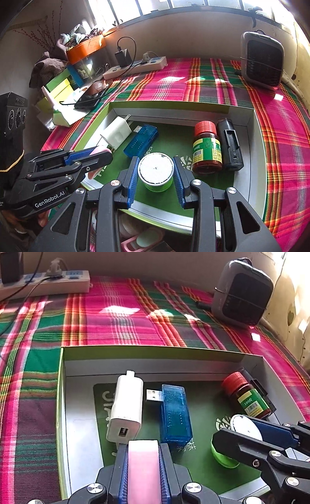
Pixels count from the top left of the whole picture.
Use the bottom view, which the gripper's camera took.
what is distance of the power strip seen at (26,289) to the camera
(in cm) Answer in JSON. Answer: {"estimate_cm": 26.8}
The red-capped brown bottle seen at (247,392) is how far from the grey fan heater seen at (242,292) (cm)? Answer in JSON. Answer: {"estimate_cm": 24.8}
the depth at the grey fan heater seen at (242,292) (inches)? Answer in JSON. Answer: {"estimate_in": 13.0}
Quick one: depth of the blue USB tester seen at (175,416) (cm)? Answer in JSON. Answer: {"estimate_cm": 15.4}
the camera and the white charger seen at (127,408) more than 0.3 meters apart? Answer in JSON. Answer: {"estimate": false}
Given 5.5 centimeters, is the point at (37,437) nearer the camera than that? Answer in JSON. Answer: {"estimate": false}
